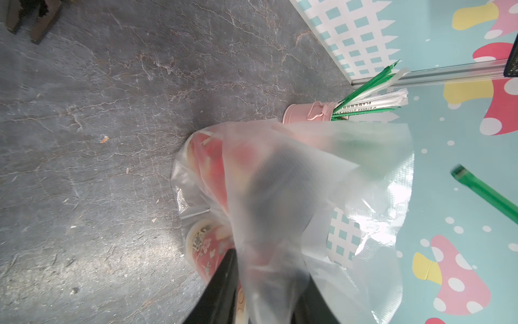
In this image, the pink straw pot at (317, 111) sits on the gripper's right.
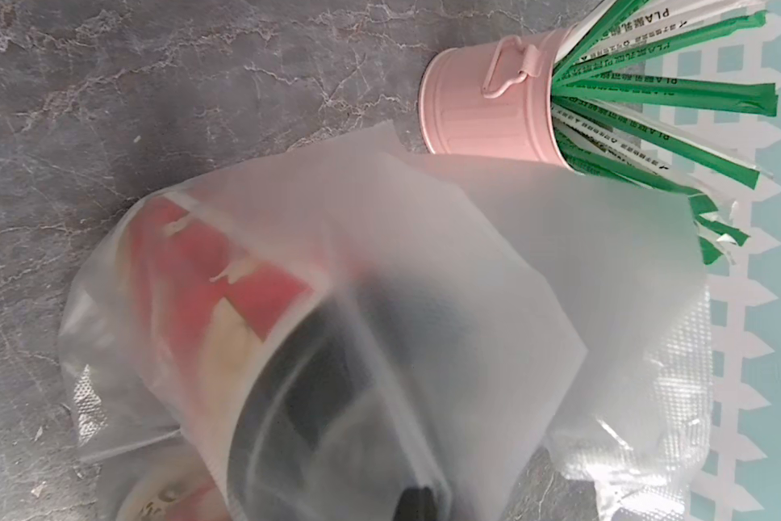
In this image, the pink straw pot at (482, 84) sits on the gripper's right.
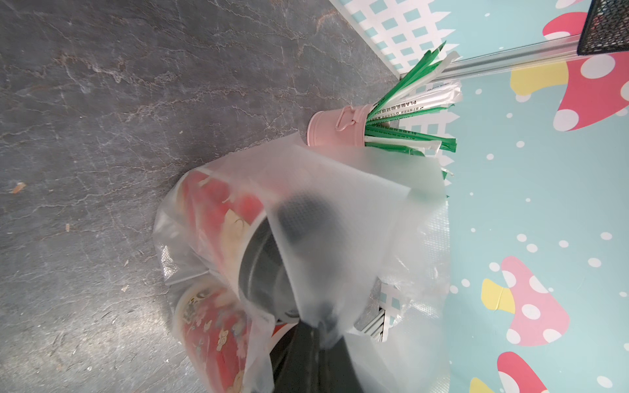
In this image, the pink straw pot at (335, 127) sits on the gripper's right.
